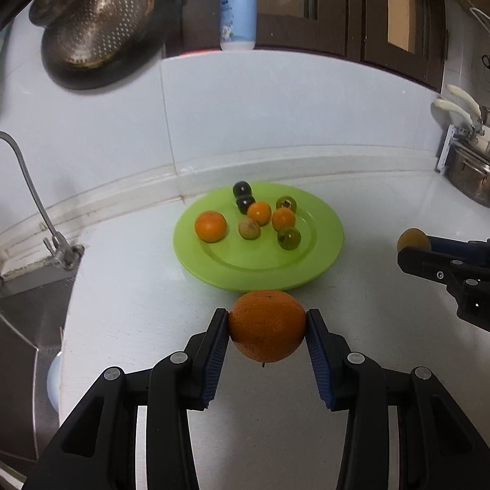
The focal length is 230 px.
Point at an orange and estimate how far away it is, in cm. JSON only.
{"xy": [266, 322], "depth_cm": 9.9}
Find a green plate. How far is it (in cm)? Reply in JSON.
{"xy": [239, 264], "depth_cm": 26.2}
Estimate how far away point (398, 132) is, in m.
0.433
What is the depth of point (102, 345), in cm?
18.4
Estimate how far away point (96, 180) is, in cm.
30.4
